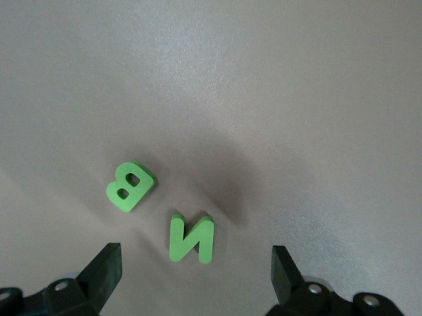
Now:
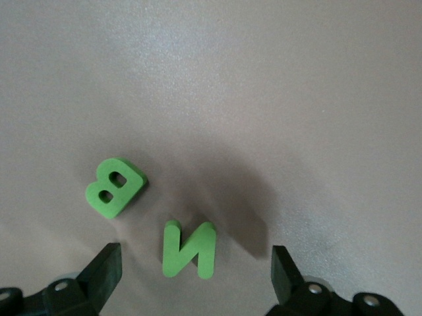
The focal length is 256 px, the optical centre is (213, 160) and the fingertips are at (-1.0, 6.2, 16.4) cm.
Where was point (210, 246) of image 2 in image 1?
[209, 237]
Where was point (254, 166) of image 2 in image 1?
[253, 164]
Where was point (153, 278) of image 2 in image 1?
[162, 262]
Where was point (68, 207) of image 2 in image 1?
[92, 202]
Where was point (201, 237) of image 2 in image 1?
[201, 228]
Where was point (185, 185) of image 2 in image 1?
[189, 184]
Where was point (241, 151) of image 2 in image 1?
[241, 150]
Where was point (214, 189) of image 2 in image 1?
[214, 188]
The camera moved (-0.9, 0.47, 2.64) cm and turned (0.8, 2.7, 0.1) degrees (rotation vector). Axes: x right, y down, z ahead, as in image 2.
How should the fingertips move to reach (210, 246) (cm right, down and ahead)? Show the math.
Same point in image 1: (209, 237)
Lens distortion: small
Without the rotation = (209, 237) rotated by (-0.8, -2.7, -0.1) degrees = (197, 241)
Parallax in x = 197 − 210 = -13 px
Pixels from centre = 197 − 213 = -16 px
Depth = (focal length × move right − pixels from centre × move ahead) ÷ parallax = (256 × (-0.9) − (-16) × 2.64) ÷ (-13) = (-230.4 − (-42.24)) ÷ (-13) = -188.16 ÷ (-13) = 14.5 cm
Right of the camera = (x − centre x) × depth ÷ focal length = (210 − 213) × 14.5 ÷ 256 = -0.2 cm
Down from the camera = (y − centre y) × depth ÷ focal length = (246 − 160) × 14.5 ÷ 256 = 4.9 cm
From the fingertips = (right, down, depth) − fingertips = (-0.2, 4.9, 14.5) − (-1.0, 6.2, 16.4) = (0.8, -1.3, -1.9) cm
Between the fingers? maybe
